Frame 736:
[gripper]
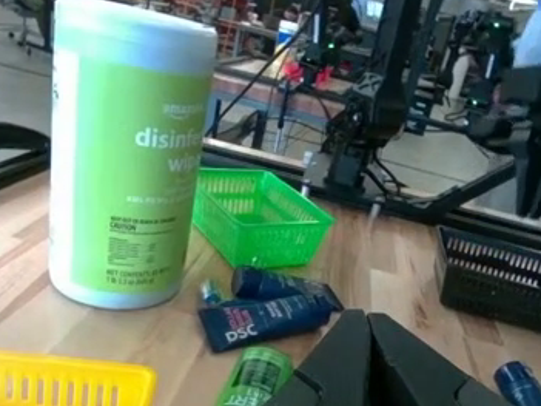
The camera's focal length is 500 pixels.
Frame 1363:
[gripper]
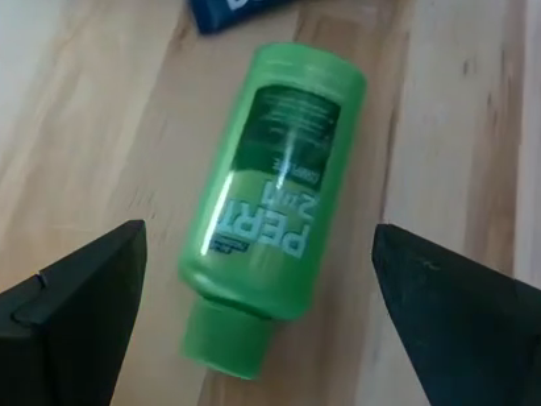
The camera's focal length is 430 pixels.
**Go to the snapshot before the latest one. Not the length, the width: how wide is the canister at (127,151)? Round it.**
10 centimetres

